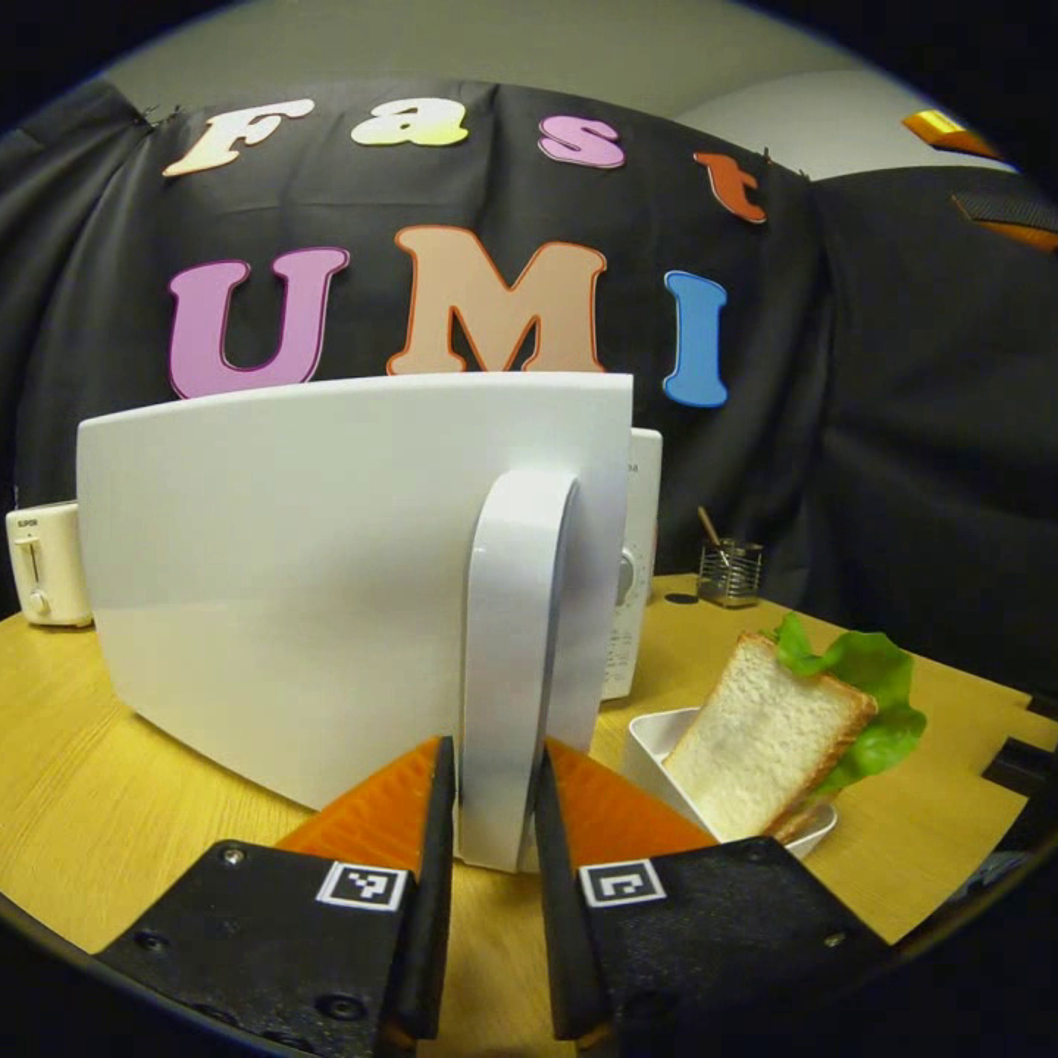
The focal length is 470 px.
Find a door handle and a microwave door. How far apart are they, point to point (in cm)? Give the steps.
Door handle: at (516, 661), depth ≈ 10.4 cm
Microwave door: at (281, 588), depth ≈ 15.3 cm
Offset across the image ≈ 7.9 cm
Depth offset = 15.3 − 10.4 = 4.9 cm
Distance = √(offset across the image² + depth offset²) = √(7.9² + 4.9²) = 9.3 cm
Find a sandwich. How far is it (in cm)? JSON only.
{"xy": [781, 728], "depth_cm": 16.6}
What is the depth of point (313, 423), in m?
0.136
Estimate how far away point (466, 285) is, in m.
0.600
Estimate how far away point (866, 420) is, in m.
0.638
